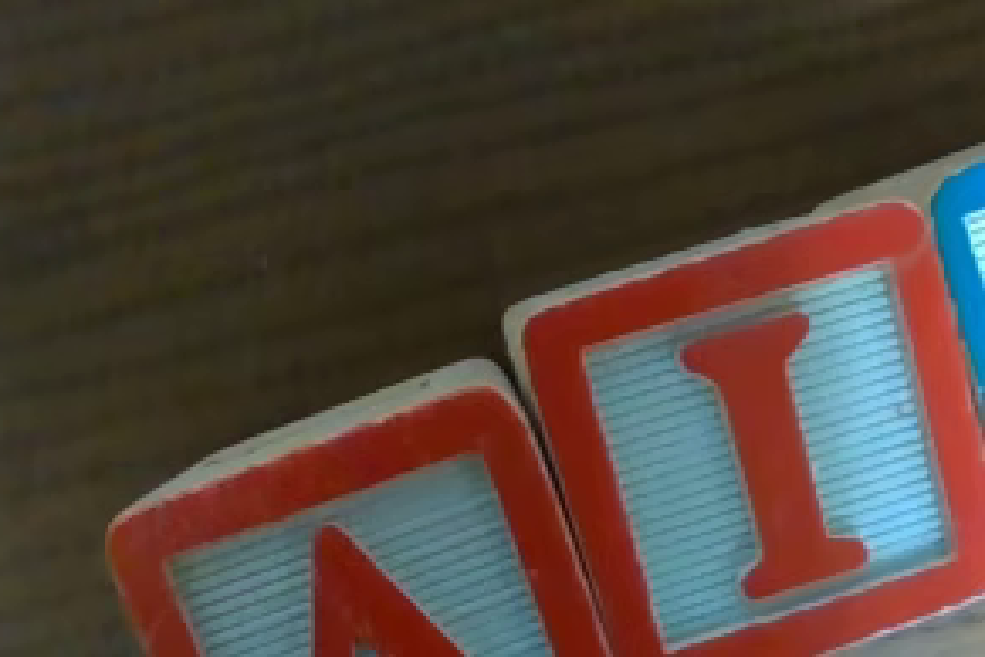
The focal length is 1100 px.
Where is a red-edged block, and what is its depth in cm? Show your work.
Pixel: (746, 370)
Endpoints: (706, 247), (834, 647)
Apparent span = √((834 - 706)² + (647 - 247)²) = 420 px
Actual span ≈ 3.0 cm
Distance = focal length · actual span / apparent span = 1100 · 3.0 / 420 = 7.9 cm
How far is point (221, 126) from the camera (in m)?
0.10
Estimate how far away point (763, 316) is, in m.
0.08
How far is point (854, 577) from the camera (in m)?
0.08
